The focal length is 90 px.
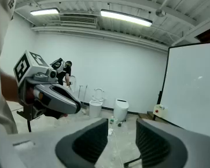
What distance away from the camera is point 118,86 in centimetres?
299.4

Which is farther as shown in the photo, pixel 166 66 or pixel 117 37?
pixel 117 37

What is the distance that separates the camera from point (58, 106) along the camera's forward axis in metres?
0.17

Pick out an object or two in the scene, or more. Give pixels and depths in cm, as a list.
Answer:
- eraser [160,111]: 80.8 cm

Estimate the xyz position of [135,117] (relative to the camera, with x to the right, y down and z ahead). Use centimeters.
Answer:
(97.8, 113.9, 269.3)

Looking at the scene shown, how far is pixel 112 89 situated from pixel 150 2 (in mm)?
2672

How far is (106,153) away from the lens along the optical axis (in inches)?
48.99

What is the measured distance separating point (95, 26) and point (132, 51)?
1.51m

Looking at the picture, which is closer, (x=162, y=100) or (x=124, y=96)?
(x=162, y=100)

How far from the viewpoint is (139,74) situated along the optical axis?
2.91 metres

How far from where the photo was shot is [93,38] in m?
3.00

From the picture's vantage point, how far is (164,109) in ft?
2.62

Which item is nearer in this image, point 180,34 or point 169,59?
point 169,59

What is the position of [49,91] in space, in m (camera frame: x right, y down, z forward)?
(-0.119, 0.017, 0.178)

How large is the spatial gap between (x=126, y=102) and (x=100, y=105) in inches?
32.07

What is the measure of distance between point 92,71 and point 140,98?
1951 millimetres

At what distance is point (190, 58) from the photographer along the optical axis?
23.82 inches

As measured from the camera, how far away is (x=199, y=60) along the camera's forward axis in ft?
1.69
